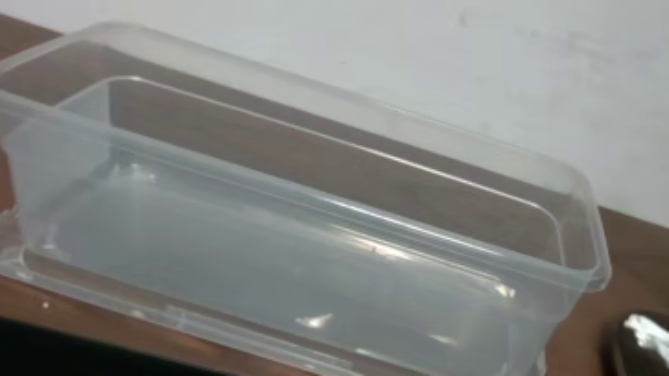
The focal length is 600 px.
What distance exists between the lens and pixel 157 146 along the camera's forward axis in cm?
28.9

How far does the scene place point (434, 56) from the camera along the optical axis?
577 millimetres

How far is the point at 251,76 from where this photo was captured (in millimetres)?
404

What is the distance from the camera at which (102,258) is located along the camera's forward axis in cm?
34.4

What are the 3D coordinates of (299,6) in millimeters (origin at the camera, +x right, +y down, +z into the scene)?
(-30, -168, 587)

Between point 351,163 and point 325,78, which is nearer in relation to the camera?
point 351,163

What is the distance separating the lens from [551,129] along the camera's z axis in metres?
0.579

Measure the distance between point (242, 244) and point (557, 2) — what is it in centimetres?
38.3

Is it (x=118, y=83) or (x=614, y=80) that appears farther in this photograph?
(x=614, y=80)

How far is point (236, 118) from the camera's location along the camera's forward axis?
41.5 centimetres

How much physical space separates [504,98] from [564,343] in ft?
0.896

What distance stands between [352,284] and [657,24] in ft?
1.319

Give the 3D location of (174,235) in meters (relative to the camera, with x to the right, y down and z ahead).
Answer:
(-0.081, 0.025, 0.322)

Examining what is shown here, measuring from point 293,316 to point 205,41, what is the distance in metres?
0.376

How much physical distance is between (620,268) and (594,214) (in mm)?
206

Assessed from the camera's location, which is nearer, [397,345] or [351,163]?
[397,345]

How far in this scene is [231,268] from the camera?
1.061 ft

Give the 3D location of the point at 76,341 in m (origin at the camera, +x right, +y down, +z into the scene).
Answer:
(-0.105, 0.064, 0.257)

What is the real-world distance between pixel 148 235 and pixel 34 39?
39.2cm

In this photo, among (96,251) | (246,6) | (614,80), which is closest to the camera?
(96,251)

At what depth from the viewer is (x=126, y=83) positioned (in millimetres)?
412

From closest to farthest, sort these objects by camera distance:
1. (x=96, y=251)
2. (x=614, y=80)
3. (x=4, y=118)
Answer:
(x=4, y=118), (x=96, y=251), (x=614, y=80)

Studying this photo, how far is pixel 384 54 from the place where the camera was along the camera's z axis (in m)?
0.587
